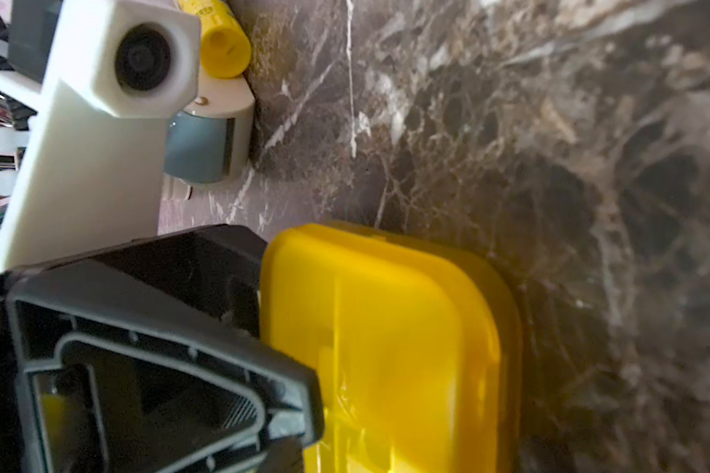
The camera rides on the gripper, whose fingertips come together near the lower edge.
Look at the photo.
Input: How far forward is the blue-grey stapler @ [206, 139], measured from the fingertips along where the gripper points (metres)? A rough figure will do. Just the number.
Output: 0.15
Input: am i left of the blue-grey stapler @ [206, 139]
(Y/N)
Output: N
